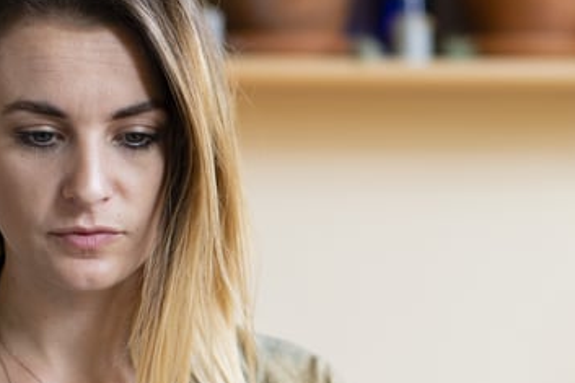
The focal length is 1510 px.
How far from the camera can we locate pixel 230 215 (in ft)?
4.84

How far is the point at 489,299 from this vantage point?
256 centimetres

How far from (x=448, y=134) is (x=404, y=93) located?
0.10 meters

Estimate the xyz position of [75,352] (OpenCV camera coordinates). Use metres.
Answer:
(-0.21, 0.16, 1.53)

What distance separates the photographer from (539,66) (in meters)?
2.40

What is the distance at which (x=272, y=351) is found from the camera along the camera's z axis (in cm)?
156

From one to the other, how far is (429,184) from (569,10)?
0.37 m

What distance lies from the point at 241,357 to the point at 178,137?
9.9 inches

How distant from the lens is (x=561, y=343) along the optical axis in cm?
256

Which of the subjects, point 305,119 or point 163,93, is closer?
point 163,93

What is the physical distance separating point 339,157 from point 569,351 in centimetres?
51

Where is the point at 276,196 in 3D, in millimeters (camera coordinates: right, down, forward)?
(-19, 8, 2532)

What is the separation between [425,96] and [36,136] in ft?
4.10

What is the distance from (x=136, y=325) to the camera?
1478 mm

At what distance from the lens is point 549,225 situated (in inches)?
101

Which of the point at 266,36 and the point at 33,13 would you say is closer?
the point at 33,13

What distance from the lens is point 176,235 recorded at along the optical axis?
4.78 feet

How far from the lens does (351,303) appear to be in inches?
99.9

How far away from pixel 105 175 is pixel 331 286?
3.93 feet

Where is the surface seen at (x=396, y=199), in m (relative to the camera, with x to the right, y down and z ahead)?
(0.18, 0.01, 2.55)

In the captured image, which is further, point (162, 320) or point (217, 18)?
point (217, 18)
